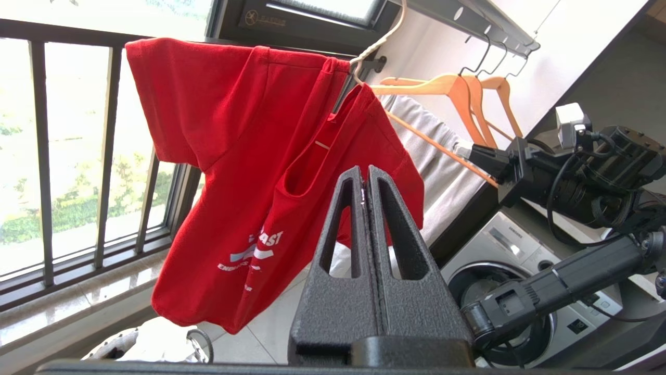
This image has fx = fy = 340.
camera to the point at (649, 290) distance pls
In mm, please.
~1279 millimetres

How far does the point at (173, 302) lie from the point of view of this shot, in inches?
~22.6 inches

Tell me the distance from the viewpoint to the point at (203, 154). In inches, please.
~16.7 inches

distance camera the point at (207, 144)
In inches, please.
~16.5 inches

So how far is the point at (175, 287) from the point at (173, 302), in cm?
~3.5 centimetres

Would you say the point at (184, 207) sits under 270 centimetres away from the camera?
Yep

